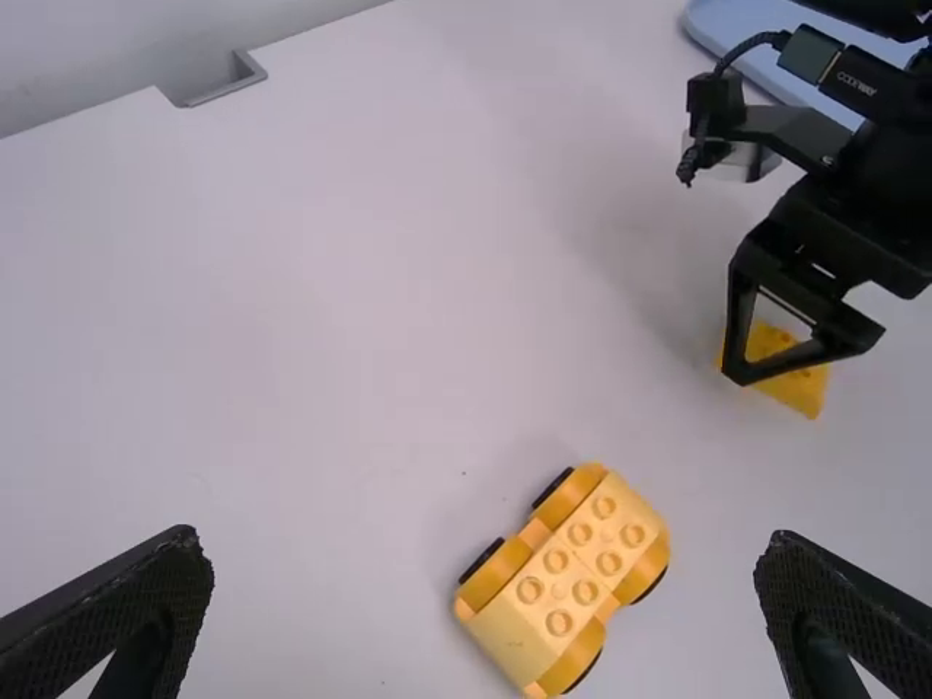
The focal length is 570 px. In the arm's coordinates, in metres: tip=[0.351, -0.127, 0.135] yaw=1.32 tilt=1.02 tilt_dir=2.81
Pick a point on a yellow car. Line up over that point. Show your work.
Yellow car: pixel (539, 597)
Where the gripper would land: (432, 649)
Error right in the picture ≈ 0.038 m
Error up in the picture ≈ 0.015 m
Picture right, in the arm's axes = (cos(yaw), sin(yaw)) = (cos(1.32), sin(1.32)) = (0.248, 0.969)
Picture up, in the arm's axes = (-sin(yaw), cos(yaw)) = (-0.969, 0.248)
Move = error right · picture right + error up · picture up = 0.038 · (0.248, 0.969) + 0.015 · (-0.969, 0.248) = (-0.005, 0.041) m
Target = tip + move = (0.351, -0.127) + (-0.005, 0.041) = (0.346, -0.086) m
Length of the move = √((-0.005)² + 0.041²) = 0.041 m
Lined up to begin with (within 0.02 m)? 0.041 ≥ 0.02, so no
